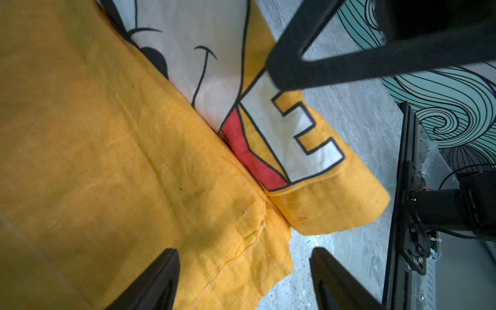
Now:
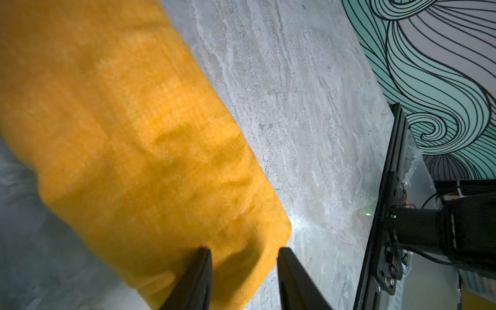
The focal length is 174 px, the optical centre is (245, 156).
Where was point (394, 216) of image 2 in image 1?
[415, 199]
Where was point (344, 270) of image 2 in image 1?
[371, 245]
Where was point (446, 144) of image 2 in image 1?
[460, 135]
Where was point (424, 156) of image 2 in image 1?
[440, 149]
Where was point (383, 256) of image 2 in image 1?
[408, 236]
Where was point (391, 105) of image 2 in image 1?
[399, 104]
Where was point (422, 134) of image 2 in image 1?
[434, 128]
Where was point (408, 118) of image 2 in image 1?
[417, 114]
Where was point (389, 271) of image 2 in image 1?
[416, 251]
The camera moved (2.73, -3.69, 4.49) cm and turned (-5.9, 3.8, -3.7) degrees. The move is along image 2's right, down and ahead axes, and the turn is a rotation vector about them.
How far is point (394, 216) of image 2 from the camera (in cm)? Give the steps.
Match in image 1: (415, 199)
Lens distortion: small
Corrected for the turn = (415, 199) rotated by (5.9, -3.8, 3.7) degrees = (388, 188)
Shift in y = 188 - 216 = -28 px
Pixels from centre = 188 - 156 = 32 px
Depth = (focal length · move down - pixels from centre · move ahead) / shift = (174 · (-3.69) - 32 · 4.49) / (-28) = (-642.06 - 143.68) / (-28) = -785.74 / (-28) = 28.1 cm
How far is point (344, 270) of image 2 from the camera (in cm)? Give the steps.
Match in image 1: (371, 245)
Lens distortion: small, but non-square pixels can throw off triangulation
Depth ≈ 23.1 cm
